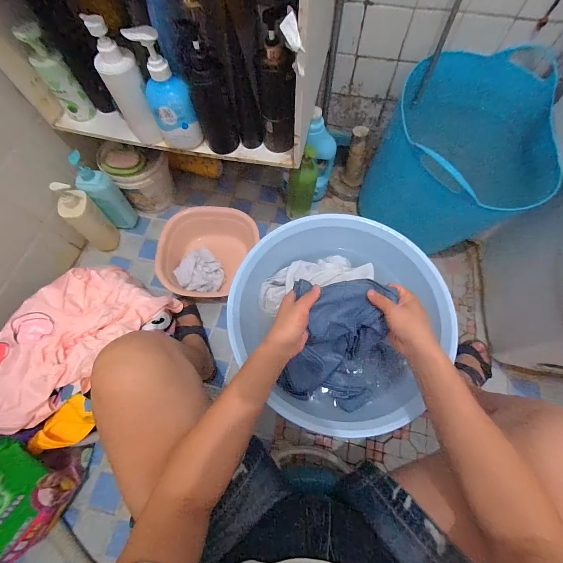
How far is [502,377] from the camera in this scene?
74.1cm

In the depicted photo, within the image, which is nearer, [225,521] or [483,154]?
[225,521]

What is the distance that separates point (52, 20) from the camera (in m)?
0.510

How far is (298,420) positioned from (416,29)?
3.033ft

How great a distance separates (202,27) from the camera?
44.9 cm

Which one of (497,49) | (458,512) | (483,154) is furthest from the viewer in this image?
(483,154)

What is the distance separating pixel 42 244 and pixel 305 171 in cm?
74.2

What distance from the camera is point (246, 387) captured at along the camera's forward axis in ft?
1.150

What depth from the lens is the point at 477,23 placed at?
2.113 feet

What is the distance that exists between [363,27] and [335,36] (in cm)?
7.8

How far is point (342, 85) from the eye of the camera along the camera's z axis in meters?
0.847

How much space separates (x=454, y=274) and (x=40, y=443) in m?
1.125

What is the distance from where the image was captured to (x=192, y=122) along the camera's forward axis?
555 mm

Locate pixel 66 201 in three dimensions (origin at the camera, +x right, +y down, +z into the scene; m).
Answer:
(-0.527, -0.197, 0.687)

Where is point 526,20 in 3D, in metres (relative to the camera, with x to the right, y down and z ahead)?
(0.547, -0.582, 0.624)

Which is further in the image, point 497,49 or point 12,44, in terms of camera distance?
point 497,49

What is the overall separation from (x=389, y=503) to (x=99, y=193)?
0.945 m

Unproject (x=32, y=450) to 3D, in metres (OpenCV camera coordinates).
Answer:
(-0.481, 0.326, 0.540)

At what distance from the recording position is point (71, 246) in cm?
85.1

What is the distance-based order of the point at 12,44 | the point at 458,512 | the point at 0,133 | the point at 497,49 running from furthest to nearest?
the point at 497,49, the point at 0,133, the point at 12,44, the point at 458,512

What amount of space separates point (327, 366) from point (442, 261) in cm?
62.8

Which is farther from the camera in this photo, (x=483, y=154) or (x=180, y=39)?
(x=483, y=154)

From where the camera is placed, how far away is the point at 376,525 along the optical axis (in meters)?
0.383
